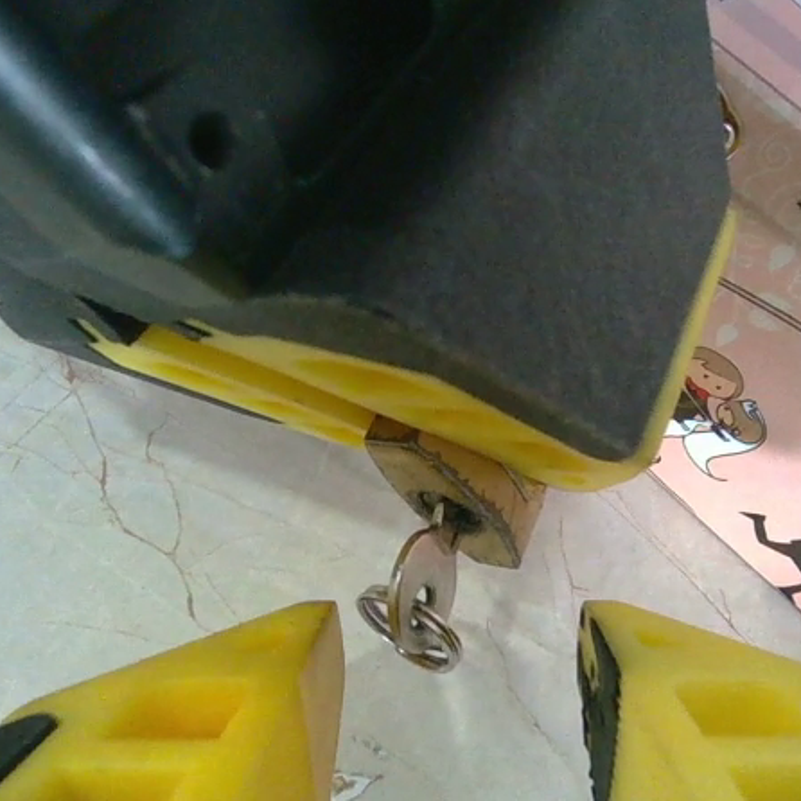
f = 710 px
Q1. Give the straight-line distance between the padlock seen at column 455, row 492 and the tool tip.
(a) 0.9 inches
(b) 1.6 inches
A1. a

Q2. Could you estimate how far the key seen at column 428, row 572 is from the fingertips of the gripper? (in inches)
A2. 0.4 inches

